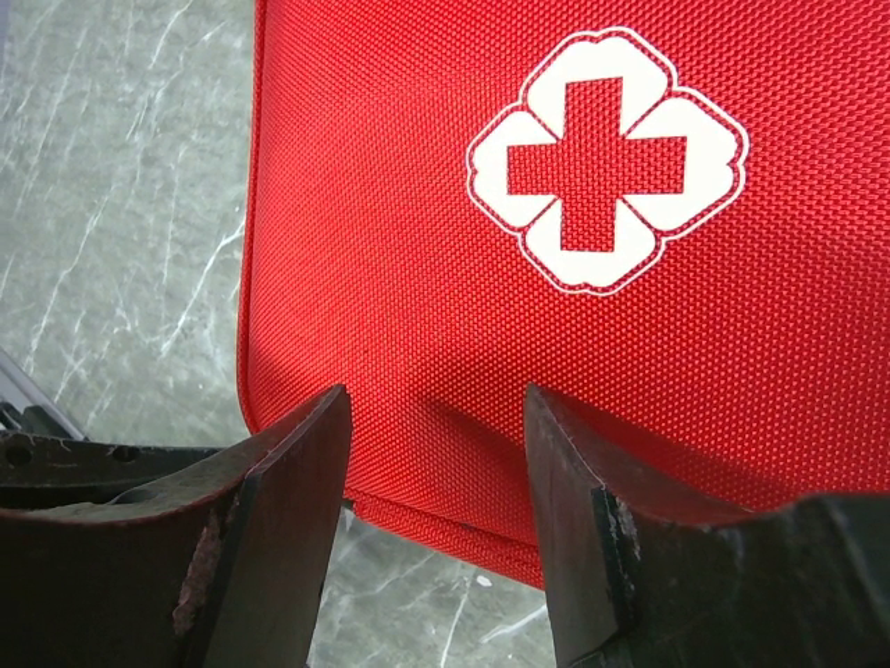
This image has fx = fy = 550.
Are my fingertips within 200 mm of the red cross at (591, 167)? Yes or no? yes
